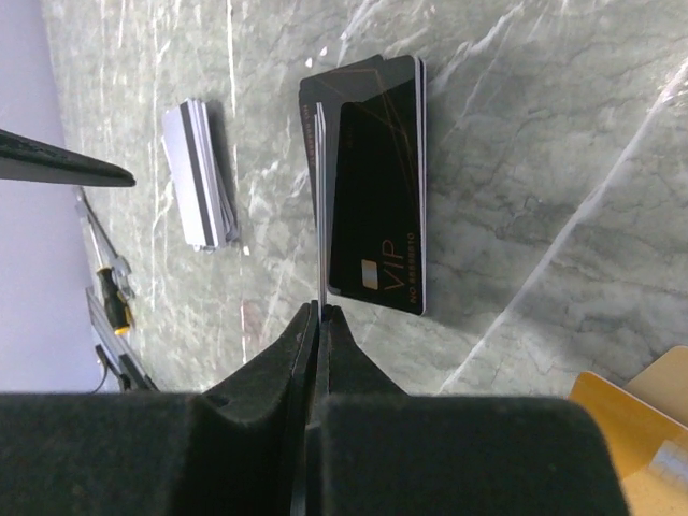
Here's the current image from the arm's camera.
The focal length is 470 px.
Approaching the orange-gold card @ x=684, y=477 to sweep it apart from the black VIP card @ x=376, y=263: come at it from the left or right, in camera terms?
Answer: left
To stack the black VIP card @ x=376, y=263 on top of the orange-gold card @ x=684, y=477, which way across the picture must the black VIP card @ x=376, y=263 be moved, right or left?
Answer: right
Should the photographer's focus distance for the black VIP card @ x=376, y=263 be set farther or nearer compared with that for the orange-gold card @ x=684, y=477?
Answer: farther
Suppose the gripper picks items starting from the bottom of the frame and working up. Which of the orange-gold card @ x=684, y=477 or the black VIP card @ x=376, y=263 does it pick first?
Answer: the orange-gold card
